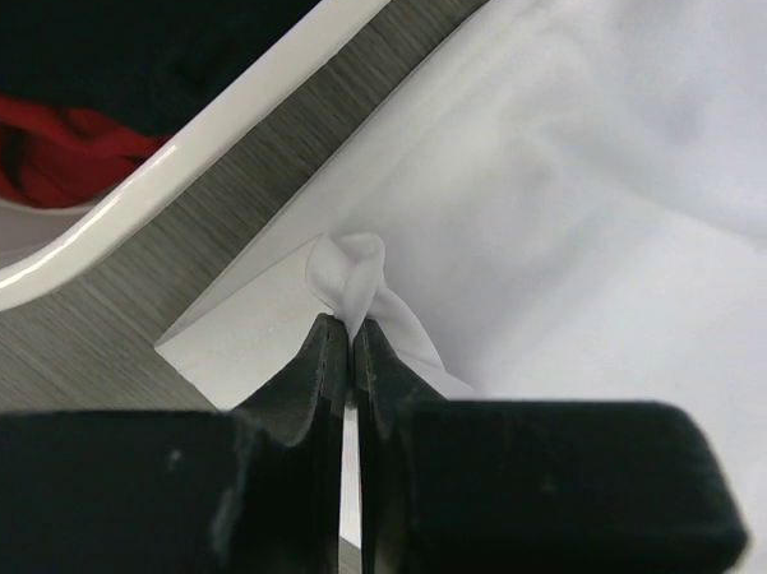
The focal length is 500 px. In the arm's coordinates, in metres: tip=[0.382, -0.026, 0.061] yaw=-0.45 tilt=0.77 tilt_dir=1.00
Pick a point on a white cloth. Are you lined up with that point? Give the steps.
White cloth: pixel (558, 184)
Where the gripper would land if it went straight down: (335, 303)
Gap right in the picture ≈ 0.088 m
Gap up in the picture ≈ 0.047 m
Picture right, in the arm's axes = (cos(yaw), sin(yaw)) = (cos(-0.45), sin(-0.45)) = (0.900, -0.435)
Picture up, in the arm's axes = (-sin(yaw), cos(yaw)) = (0.435, 0.900)
Move = gap right × picture right + gap up × picture up = 0.088 × (0.900, -0.435) + 0.047 × (0.435, 0.900) = (0.100, 0.004) m
Goal = tip + move = (0.382, -0.026) + (0.100, 0.004) = (0.482, -0.022) m
Length of the move = √(0.100² + 0.004²) = 0.100 m
Lined up (within 0.02 m)? 0.100 ≥ 0.02, so no
